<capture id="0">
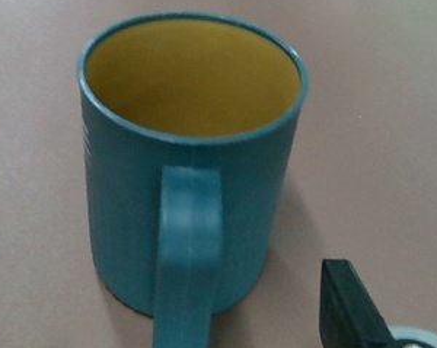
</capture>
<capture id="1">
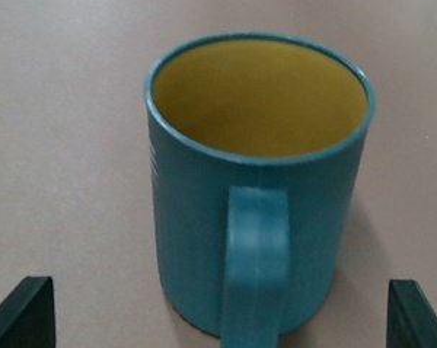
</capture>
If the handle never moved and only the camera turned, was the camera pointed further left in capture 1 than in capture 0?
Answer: yes
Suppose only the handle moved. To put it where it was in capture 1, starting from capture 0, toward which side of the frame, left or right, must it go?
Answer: right
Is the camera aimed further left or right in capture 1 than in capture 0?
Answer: left
